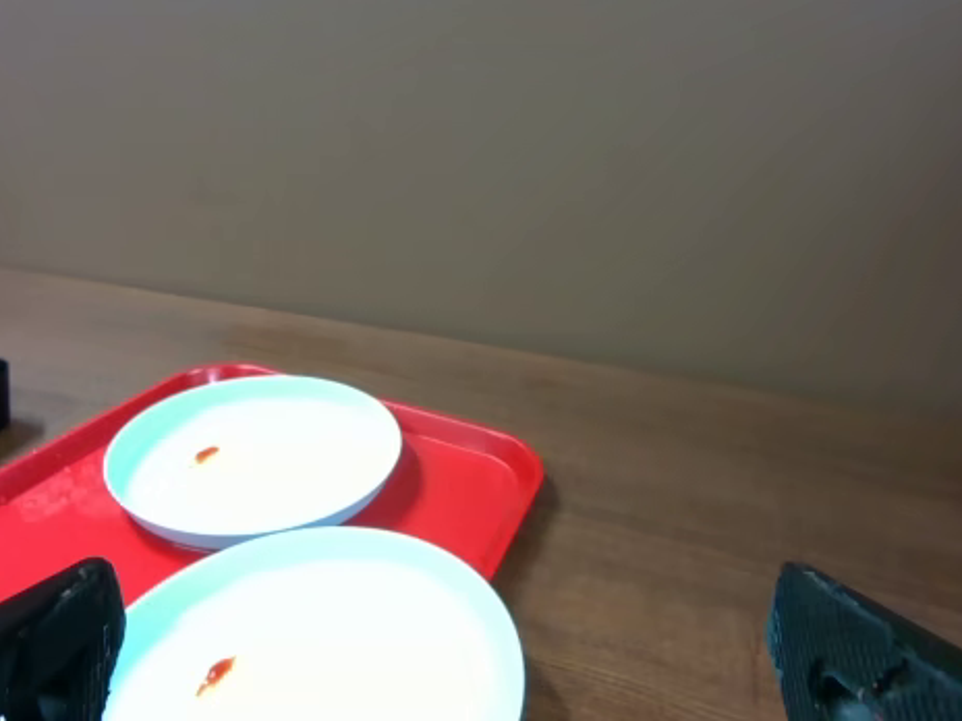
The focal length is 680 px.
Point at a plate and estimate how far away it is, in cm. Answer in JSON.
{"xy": [260, 454], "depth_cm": 44.8}
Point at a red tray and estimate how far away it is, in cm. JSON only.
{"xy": [34, 516], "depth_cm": 38.6}
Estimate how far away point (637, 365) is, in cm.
62.5
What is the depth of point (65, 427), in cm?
47.7
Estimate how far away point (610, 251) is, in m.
0.592
